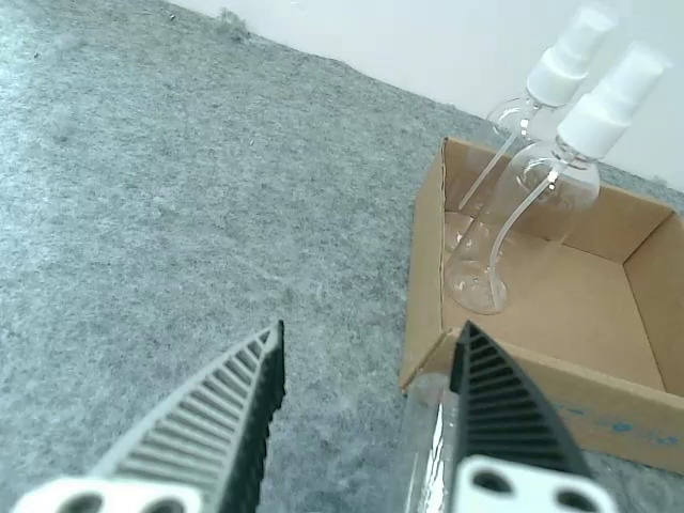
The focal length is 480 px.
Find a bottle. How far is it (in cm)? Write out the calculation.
Location: (549, 184)
Opposite edges: (456, 299), (655, 53)
Span in the image = sqrt((655 - 456)**2 + (299 - 53)**2) = 316 px
Actual span ~ 15.2 cm
Distance from the camera = focal length * actual span / span in the image = 480 * 15.2 / 316 = 23.1 cm
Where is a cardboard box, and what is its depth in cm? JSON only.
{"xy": [594, 333], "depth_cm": 29.4}
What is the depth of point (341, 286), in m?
0.270
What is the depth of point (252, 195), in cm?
30.7
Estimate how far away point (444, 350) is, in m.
0.200
